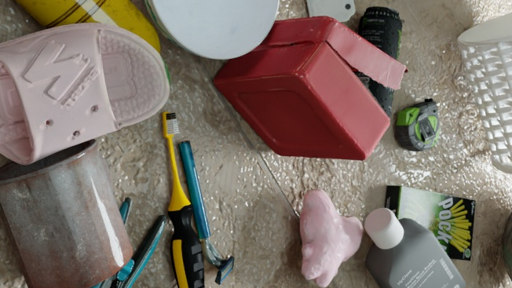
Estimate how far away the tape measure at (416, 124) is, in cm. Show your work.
Edges: (417, 102), (417, 151)
Physical size ≈ 6.3 cm
Apparent size = 151 - 102 = 49 px
Focal length ≈ 720 px
Distance from the camera = focal length · physical size / apparent size = 720 · 6.3 / 49 = 92.6 cm
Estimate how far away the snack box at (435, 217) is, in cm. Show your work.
Edges: (384, 203), (474, 221)
Physical size ≈ 11.8 cm
Apparent size = √((474 - 384)² + (221 - 203)²) = 92 px
Distance from the camera = focal length · physical size / apparent size = 720 · 11.8 / 92 = 92.3 cm
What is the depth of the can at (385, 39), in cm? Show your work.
Edges: (395, 10), (383, 109)
Physical size ≈ 12.0 cm
Apparent size = √((395 - 383)² + (109 - 10)²) = 100 px
Distance from the camera = focal length · physical size / apparent size = 720 · 12.0 / 100 = 86.4 cm
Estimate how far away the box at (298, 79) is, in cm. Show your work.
Edges: (227, 61), (369, 156)
Physical size ≈ 17.2 cm
Apparent size = √((369 - 227)² + (156 - 61)²) = 171 px
Distance from the camera = focal length · physical size / apparent size = 720 · 17.2 / 171 = 72.4 cm
